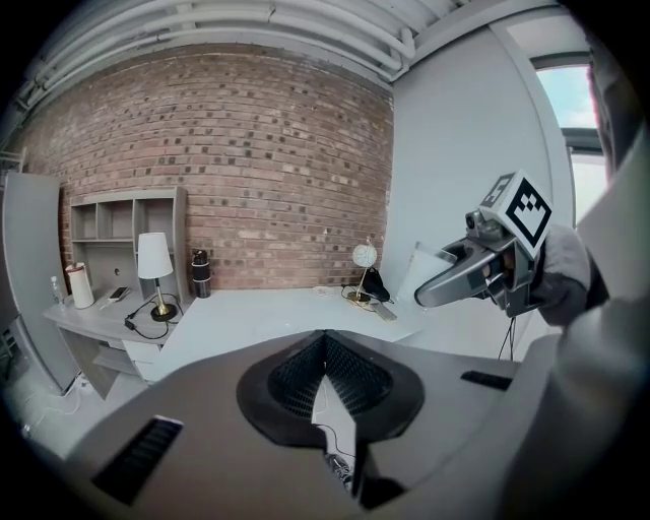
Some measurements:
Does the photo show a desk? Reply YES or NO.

YES

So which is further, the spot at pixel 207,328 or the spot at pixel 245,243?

The spot at pixel 245,243 is the farther one.

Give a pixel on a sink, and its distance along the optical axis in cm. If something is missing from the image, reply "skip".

skip

